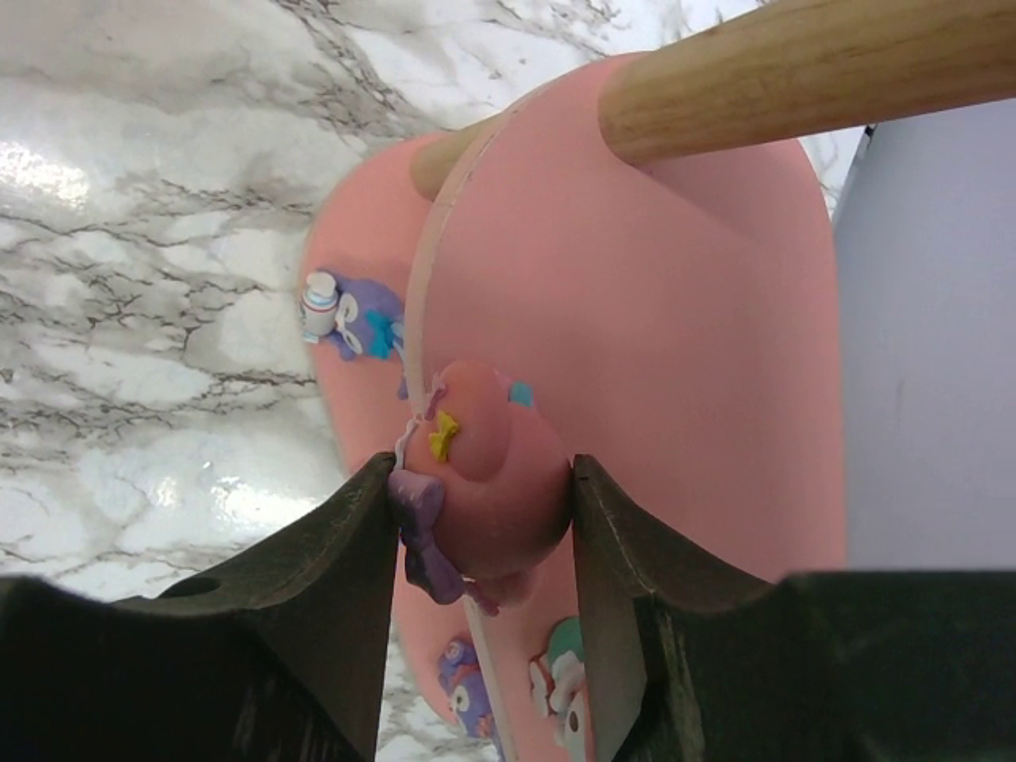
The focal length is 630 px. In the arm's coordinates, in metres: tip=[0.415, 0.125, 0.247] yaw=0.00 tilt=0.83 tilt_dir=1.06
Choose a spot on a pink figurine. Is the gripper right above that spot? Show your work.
Pink figurine: pixel (494, 467)
Spot straight below the gripper: (486, 466)
Gap right in the picture: about -0.008 m
Gap up in the picture: about 0.007 m
Picture right, in the arm's axes = (cos(yaw), sin(yaw)) = (cos(0.00), sin(0.00)) = (1.000, 0.000)
Picture up, in the arm's axes = (-sin(yaw), cos(yaw)) = (0.000, 1.000)
Move = gap right * picture right + gap up * picture up = -0.008 * (1.000, 0.000) + 0.007 * (0.000, 1.000) = (-0.008, 0.007) m
Target = tip + move = (0.415, 0.125) + (-0.008, 0.007) = (0.407, 0.132) m
Distance to move = sqrt((-0.008)^2 + 0.007^2) = 0.011 m
Lined up (within 0.02 m)? 0.011 < 0.02, so yes
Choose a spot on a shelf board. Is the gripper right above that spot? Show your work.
Shelf board: pixel (667, 316)
Spot straight below the gripper: (486, 466)
Gap right in the picture: about 0.085 m
Gap up in the picture: about 0.030 m
Picture right, in the arm's axes = (cos(yaw), sin(yaw)) = (cos(0.00), sin(0.00)) = (1.000, 0.000)
Picture up, in the arm's axes = (-sin(yaw), cos(yaw)) = (0.000, 1.000)
Move = gap right * picture right + gap up * picture up = 0.085 * (1.000, 0.000) + 0.030 * (0.000, 1.000) = (0.085, 0.030) m
Target = tip + move = (0.415, 0.125) + (0.085, 0.030) = (0.500, 0.155) m
Distance to move = sqrt(0.085^2 + 0.030^2) = 0.090 m
Lined up (within 0.02 m)? 0.090 >= 0.02, so no
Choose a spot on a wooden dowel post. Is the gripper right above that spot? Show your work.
Wooden dowel post: pixel (796, 72)
Spot straight below the gripper: (486, 466)
Gap right in the picture: about 0.056 m
Gap up in the picture: about 0.086 m
Picture right, in the arm's axes = (cos(yaw), sin(yaw)) = (cos(0.00), sin(0.00)) = (1.000, 0.000)
Picture up, in the arm's axes = (-sin(yaw), cos(yaw)) = (0.000, 1.000)
Move = gap right * picture right + gap up * picture up = 0.056 * (1.000, 0.000) + 0.086 * (0.000, 1.000) = (0.056, 0.086) m
Target = tip + move = (0.415, 0.125) + (0.056, 0.086) = (0.471, 0.211) m
Distance to move = sqrt(0.056^2 + 0.086^2) = 0.103 m
Lined up (within 0.02 m)? 0.103 >= 0.02, so no
